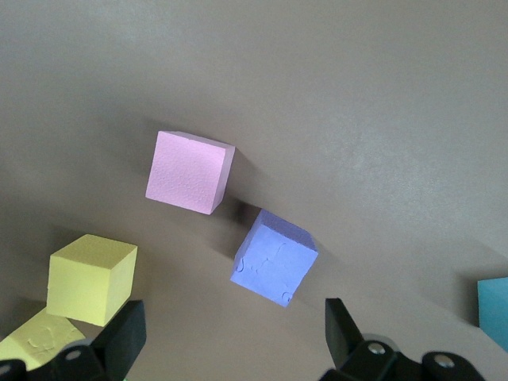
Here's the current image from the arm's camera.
[request] Given the gripper's current pointing direction, how far ahead of the fingertips is the purple cube @ (274, 259) (mm)?
[reply] 112
[request] quick check: the purple cube @ (274, 259) left or right of the tool tip
[reply] right
